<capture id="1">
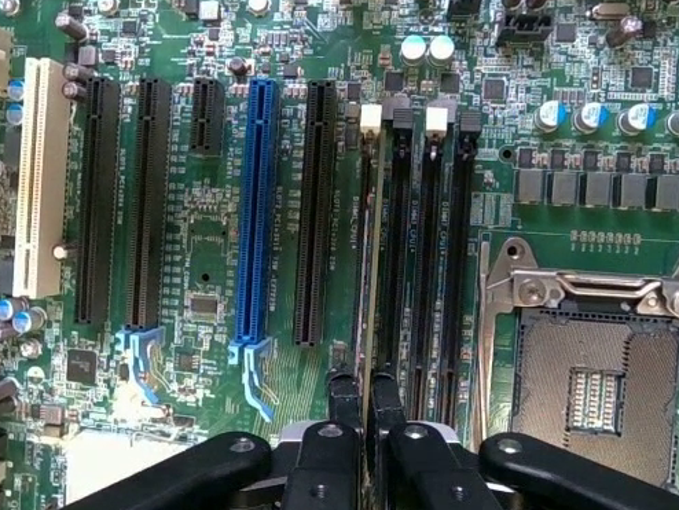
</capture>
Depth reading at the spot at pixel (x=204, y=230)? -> 19.5 cm
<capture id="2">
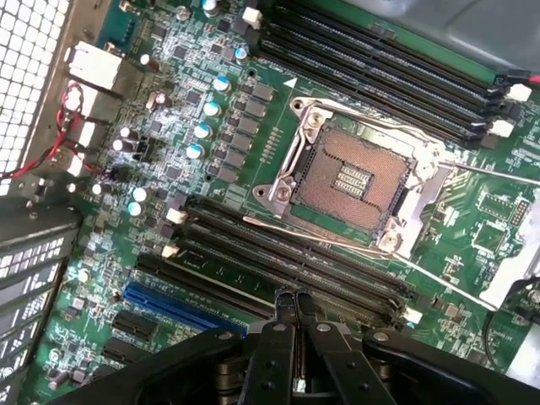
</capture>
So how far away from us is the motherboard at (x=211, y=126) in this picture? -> 19.7 cm
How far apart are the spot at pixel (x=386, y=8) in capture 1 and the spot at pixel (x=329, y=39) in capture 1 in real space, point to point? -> 2.2 cm
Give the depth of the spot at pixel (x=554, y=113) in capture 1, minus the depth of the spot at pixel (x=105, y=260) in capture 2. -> -3.7 cm
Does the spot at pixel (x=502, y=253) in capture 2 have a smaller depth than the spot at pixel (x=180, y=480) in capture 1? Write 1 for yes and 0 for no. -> 0
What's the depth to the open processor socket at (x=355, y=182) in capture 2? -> 19.8 cm
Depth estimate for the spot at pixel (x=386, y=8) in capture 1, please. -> 18.5 cm
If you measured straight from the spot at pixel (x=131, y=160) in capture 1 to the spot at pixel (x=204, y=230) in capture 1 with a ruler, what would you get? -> 3.8 cm
